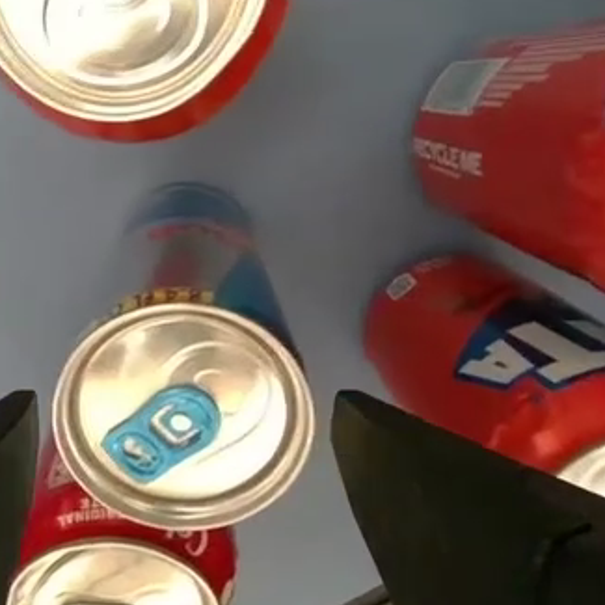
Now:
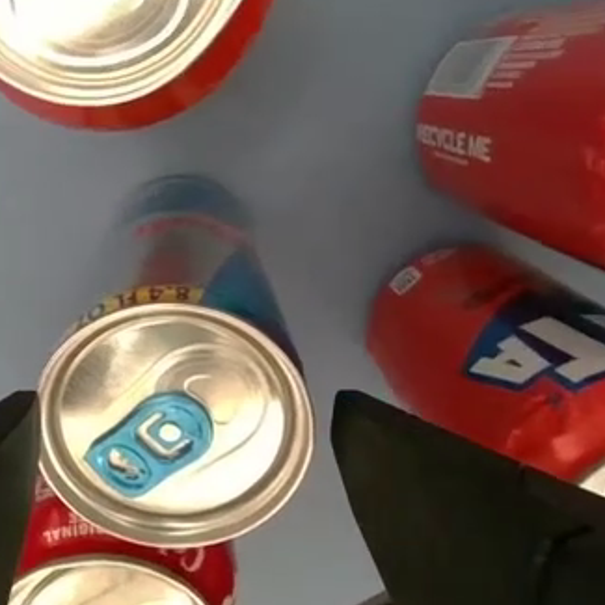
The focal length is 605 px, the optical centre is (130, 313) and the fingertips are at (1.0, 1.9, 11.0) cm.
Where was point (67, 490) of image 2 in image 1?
[84, 475]
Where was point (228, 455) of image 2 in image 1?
[233, 444]
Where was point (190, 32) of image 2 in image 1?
[206, 56]
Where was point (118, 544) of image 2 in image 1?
[128, 527]
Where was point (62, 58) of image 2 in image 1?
[87, 77]
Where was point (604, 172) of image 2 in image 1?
[583, 188]
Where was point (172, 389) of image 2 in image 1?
[183, 383]
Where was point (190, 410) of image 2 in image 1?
[200, 402]
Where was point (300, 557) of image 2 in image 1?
[298, 554]
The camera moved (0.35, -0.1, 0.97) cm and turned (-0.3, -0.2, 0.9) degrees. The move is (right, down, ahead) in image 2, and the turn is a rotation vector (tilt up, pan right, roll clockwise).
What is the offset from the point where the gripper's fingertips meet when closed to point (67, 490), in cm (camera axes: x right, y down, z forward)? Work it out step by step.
In image 1: (84, 475)
Lens distortion: small
Without the rotation = (84, 475) rotated by (0.3, 0.2, -0.9) degrees = (89, 472)
Shift in x = 89 − 67 = 22 px
Pixels from centre = 89 − 130 = -41 px
Depth = (focal length × move right − pixels from centre × move ahead) ÷ shift = (605 × 0.35 − (-41) × 0.97) ÷ 22 = (211.75 − (-39.77)) ÷ 22 = 251.52 ÷ 22 = 11.4 cm
Right of the camera = (x − centre x) × depth ÷ focal length = (67 − 130) × 11.4 ÷ 605 = -1.2 cm
Down from the camera = (y − centre y) × depth ÷ focal length = (490 − 313) × 11.4 ÷ 605 = 3.3 cm
From the fingertips = (right, down, depth) − fingertips = (-1.2, 3.3, 11.4) − (1.0, 1.9, 11.0) = (-2.2, 1.4, 0.4) cm
Would closing now pinch that exact spot? maybe
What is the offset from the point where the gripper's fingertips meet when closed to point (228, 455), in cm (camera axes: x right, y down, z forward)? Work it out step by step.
In image 1: (233, 444)
Lens distortion: small
Without the rotation = (233, 444) rotated by (0.3, 0.2, -0.9) degrees = (237, 439)
Shift in y = 439 − 455 = -16 px
Pixels from centre = 439 − 313 = 126 px
Depth = (focal length × move down − pixels from centre × move ahead) ÷ shift = (605 × (-0.1) − 126 × 0.97) ÷ (-16) = (-60.5 − 122.22) ÷ (-16) = -182.72 ÷ (-16) = 11.4 cm
Right of the camera = (x − centre x) × depth ÷ focal length = (228 − 130) × 11.4 ÷ 605 = 1.8 cm
Down from the camera = (y − centre y) × depth ÷ focal length = (455 − 313) × 11.4 ÷ 605 = 2.7 cm
From the fingertips = (right, down, depth) − fingertips = (1.8, 2.7, 11.4) − (1.0, 1.9, 11.0) = (0.8, 0.8, 0.4) cm
Would closing now pinch that exact spot? yes
